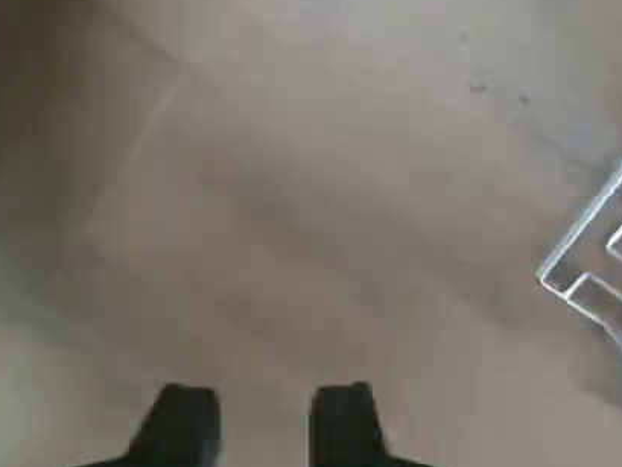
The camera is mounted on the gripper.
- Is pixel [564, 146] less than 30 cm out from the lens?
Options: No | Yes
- No
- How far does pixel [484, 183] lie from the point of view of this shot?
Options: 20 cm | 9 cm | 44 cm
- 44 cm
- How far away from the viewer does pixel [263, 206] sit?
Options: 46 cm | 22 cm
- 46 cm
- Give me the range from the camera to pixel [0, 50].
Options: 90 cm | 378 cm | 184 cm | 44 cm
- 44 cm
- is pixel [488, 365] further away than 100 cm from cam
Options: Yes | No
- No
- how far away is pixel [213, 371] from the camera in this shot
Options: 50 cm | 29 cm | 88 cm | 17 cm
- 50 cm
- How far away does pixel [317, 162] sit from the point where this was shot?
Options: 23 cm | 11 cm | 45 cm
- 45 cm
